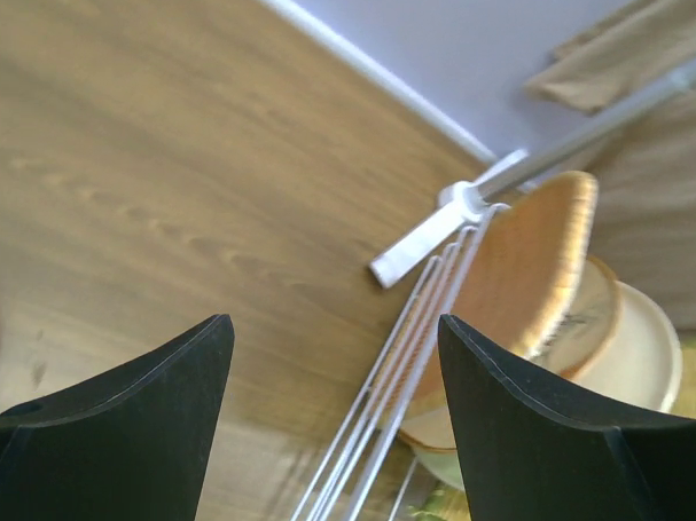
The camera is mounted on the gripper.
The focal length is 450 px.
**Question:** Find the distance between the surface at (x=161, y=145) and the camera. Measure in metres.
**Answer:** Close to 0.378 metres.

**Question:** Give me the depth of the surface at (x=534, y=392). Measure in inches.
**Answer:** Close to 3.2 inches.

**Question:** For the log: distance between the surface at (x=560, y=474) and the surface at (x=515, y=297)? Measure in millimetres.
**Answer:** Approximately 205 millimetres.

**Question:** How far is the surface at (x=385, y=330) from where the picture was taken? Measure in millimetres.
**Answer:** Approximately 435 millimetres.

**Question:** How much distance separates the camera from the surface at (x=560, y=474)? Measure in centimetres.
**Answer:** It's roughly 6.3 centimetres from the lens.

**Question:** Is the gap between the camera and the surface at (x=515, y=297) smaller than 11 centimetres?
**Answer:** No

